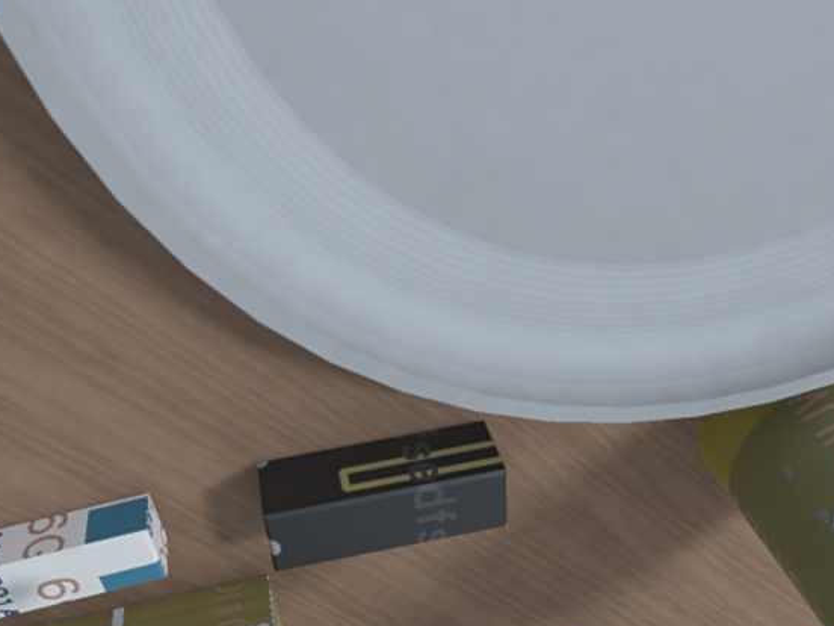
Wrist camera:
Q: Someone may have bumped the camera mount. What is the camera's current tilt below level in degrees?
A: 55
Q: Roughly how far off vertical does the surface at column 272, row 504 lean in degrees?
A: 0
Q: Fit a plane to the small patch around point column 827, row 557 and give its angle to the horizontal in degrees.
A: 90
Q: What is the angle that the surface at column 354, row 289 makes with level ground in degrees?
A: 27
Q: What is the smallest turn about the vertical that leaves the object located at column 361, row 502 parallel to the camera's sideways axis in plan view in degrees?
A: 4
